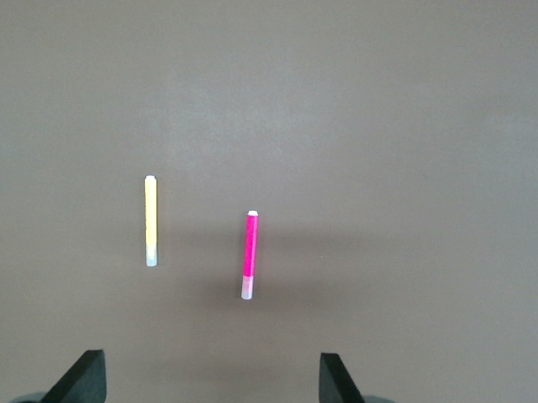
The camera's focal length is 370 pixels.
Lining my fingers up with the pink pen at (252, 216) takes a sideways move of 3.4 cm to the right.
The gripper, to aim squarely at the pink pen, must move in the image up.
The camera sees the pink pen at a depth of 53.3 cm.
